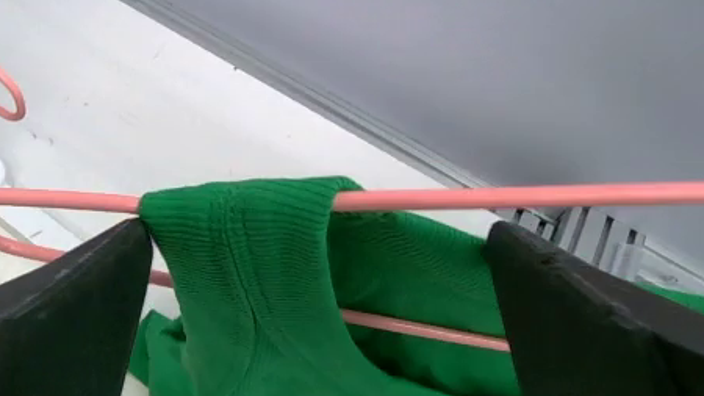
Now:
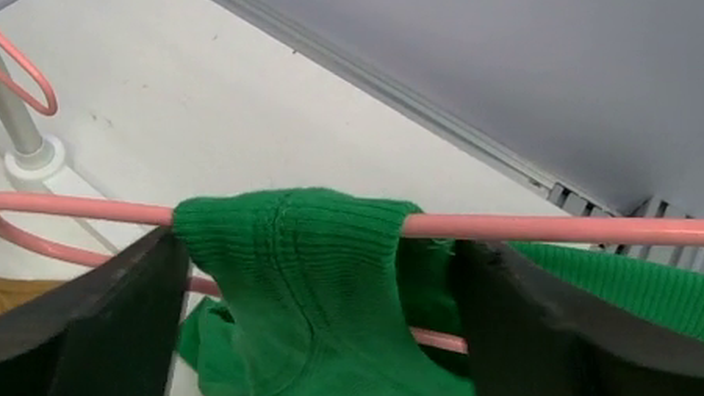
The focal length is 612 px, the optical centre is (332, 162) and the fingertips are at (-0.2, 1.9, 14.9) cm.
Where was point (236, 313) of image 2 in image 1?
[187, 312]
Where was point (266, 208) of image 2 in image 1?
[222, 191]
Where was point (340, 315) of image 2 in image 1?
[280, 300]
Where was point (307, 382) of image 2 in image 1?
[251, 382]
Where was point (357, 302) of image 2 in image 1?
[296, 283]
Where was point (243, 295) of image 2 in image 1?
[194, 283]
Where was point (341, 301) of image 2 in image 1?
[282, 282]
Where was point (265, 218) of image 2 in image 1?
[220, 197]
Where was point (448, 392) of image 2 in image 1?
[382, 390]
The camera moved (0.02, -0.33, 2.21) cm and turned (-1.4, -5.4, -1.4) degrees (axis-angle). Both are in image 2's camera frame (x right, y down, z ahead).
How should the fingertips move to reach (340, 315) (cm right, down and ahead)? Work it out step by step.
In image 1: (280, 300)
Lens distortion: small
With the camera's turn undone = (280, 300) rotated by (1.4, 5.4, 1.4) degrees = (335, 283)
Disparity in y = 283 - 315 = -32 px
Pixels from centre = 283 - 162 = 121 px
Depth = (focal length * move down - pixels from centre * move ahead) / disparity = (612 * (-0.33) - 121 * 2.21) / (-32) = (-201.96 - 267.41) / (-32) = -469.37 / (-32) = 14.7 cm
Right of the camera = (x - centre x) * depth / focal length = (340 - 332) * 14.7 / 612 = 0.2 cm
Down from the camera = (y - centre y) * depth / focal length = (315 - 162) * 14.7 / 612 = 3.7 cm
From the fingertips = (right, down, depth) - fingertips = (0.2, 3.7, 14.7) - (-0.2, 1.9, 14.9) = (0.4, 1.8, -0.2) cm
Between the fingers? yes
